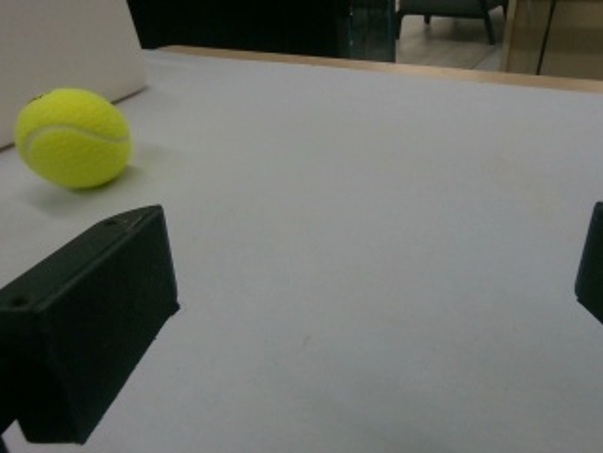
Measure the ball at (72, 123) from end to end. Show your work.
True size: about 6.5 cm
Opposite edges: (72, 87), (72, 187)
Size in the image = 187 - 87 = 100 px
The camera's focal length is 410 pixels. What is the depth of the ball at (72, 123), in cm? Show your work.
Depth = focal length * true size / size in the image = 410 * 6.5 / 100 = 26.6 cm
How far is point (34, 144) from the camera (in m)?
0.250
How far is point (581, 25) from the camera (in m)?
1.216
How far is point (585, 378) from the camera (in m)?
0.144
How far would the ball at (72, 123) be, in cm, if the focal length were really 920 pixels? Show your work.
Depth = focal length * true size / size in the image = 920 * 6.5 / 100 = 59.8 cm
